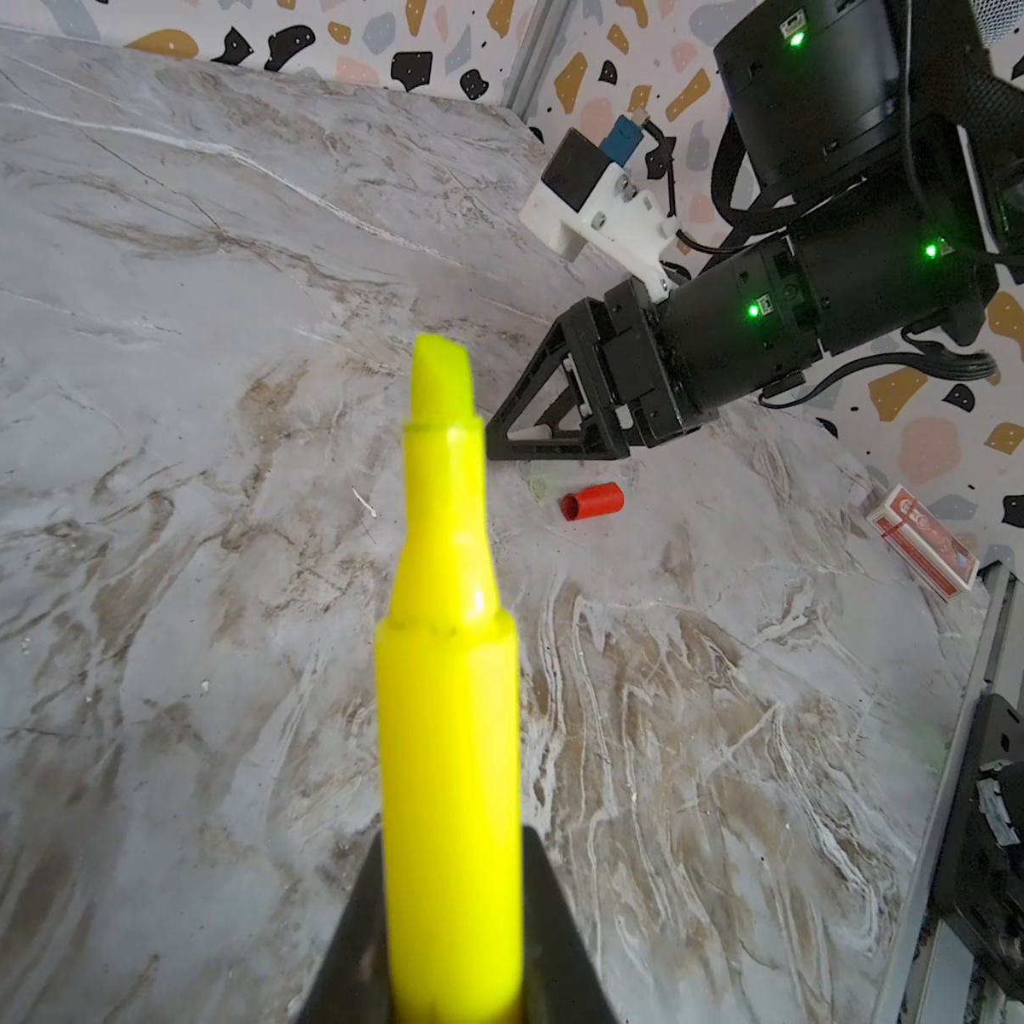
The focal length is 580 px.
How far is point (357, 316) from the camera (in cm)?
36.4
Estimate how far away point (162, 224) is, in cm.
33.5
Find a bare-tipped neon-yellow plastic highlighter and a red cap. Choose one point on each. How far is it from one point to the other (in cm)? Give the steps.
Bare-tipped neon-yellow plastic highlighter: pixel (479, 990), depth ≈ 5.6 cm
Red cap: pixel (598, 499), depth ≈ 34.3 cm
Difference in the image plane ≈ 9.7 cm
Depth difference = 34.3 - 5.6 = 28.7 cm
Distance = √(difference in the image plane² + depth difference²) = √(9.7² + 28.7²) = 30.3 cm
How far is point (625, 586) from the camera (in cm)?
33.2
